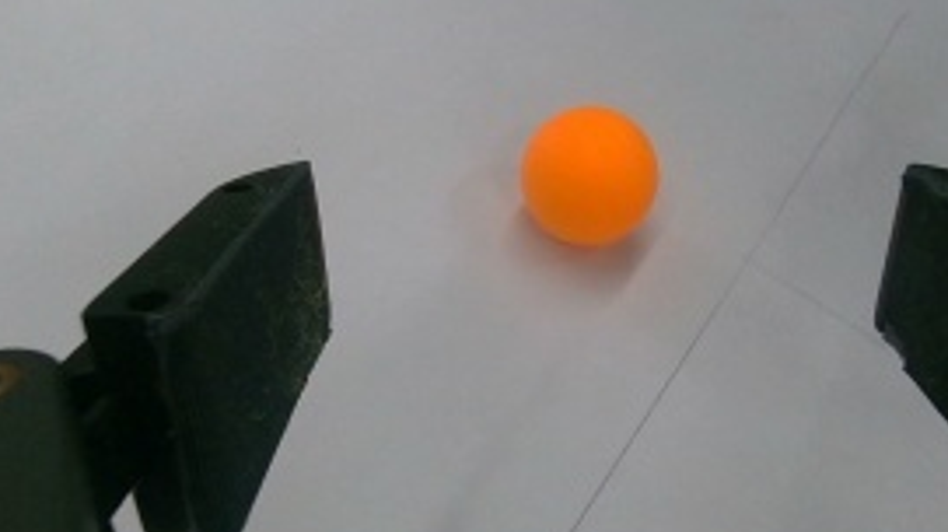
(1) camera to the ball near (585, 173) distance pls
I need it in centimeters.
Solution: I'd estimate 20.6 cm.
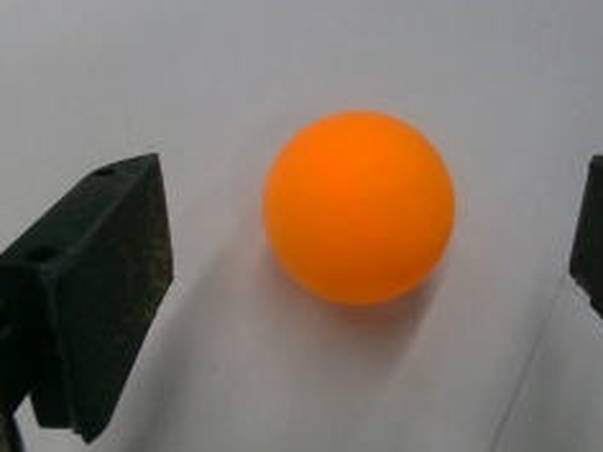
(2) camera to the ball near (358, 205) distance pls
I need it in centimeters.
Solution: I'd estimate 9.8 cm.
